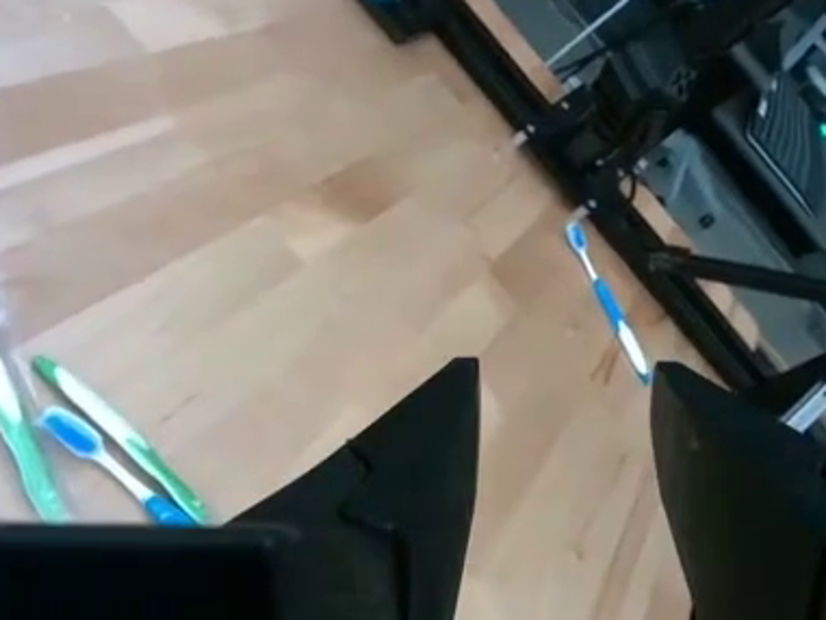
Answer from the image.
For pointing at the green toothbrush at [105, 415], the required shift in the wrist image is down.
Measured from the camera, the green toothbrush at [105, 415] is 35.8 cm away.
